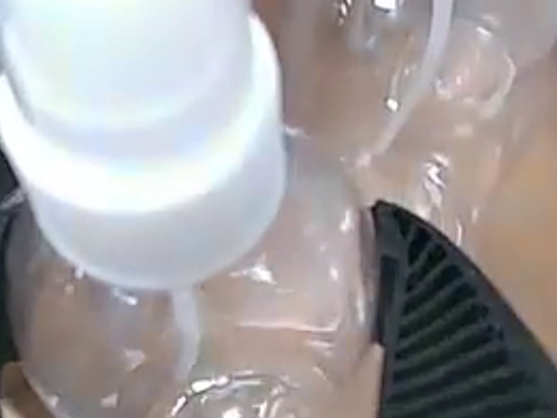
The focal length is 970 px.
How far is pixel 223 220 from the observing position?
0.092 m

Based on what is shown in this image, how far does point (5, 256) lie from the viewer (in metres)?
0.121

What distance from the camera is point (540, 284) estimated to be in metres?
0.198

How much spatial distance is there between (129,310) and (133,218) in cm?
2.4

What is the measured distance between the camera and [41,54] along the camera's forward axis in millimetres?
69

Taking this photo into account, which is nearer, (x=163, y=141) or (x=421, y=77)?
(x=163, y=141)

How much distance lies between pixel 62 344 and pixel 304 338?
2.8 cm

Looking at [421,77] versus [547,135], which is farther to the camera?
[547,135]

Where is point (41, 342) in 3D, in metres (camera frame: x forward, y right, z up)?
(0.115, -0.028, -0.016)

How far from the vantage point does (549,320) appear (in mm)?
195

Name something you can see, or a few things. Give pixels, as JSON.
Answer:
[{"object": "clear bottle", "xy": [178, 352]}]

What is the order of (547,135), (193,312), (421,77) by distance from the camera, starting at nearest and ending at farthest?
(193,312), (421,77), (547,135)

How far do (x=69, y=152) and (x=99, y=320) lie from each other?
35 millimetres

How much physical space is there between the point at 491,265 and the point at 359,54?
0.272ft

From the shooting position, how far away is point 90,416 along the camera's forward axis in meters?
0.118

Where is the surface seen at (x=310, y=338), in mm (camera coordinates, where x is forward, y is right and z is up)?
(116, 4, -15)

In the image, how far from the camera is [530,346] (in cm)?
10.6

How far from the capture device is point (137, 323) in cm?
10.9
